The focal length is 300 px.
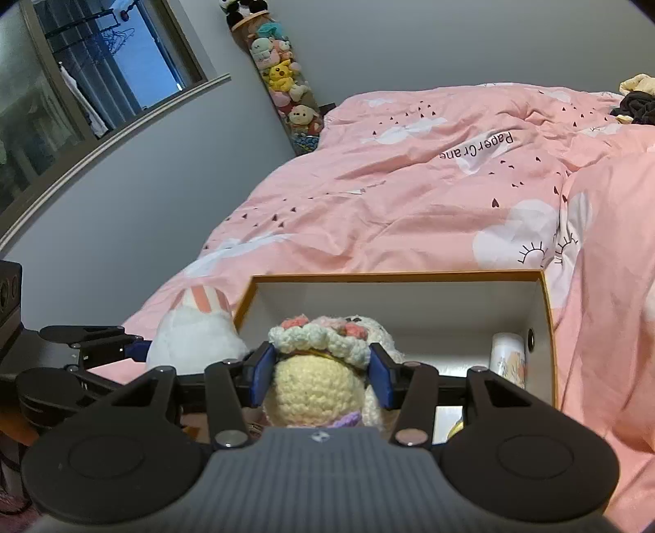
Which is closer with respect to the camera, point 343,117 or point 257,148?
point 343,117

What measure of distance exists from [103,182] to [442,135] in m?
1.242

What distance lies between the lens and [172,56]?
1339 mm

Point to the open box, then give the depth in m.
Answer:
(393,277), 0.272 m

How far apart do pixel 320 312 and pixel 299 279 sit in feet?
0.204

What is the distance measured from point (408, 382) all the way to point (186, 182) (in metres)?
1.530

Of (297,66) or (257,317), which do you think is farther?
(297,66)

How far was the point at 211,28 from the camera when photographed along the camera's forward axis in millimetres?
1309

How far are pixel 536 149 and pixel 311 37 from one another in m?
1.689

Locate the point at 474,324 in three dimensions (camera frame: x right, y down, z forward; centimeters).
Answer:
(16.2, 5.2, 29.8)

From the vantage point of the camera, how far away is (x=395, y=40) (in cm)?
135.0

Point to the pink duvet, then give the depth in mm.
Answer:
[477,150], 526 mm

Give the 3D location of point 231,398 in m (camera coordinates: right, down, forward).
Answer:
(-0.024, 0.033, 0.075)

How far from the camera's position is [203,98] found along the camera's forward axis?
1375 millimetres

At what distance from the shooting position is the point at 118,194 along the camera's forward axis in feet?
3.473

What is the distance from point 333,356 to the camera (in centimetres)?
13.0

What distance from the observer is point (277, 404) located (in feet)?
0.404

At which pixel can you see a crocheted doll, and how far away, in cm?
[315,390], 12.1 cm

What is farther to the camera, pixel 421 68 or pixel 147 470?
pixel 421 68

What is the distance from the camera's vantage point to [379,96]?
0.969 m
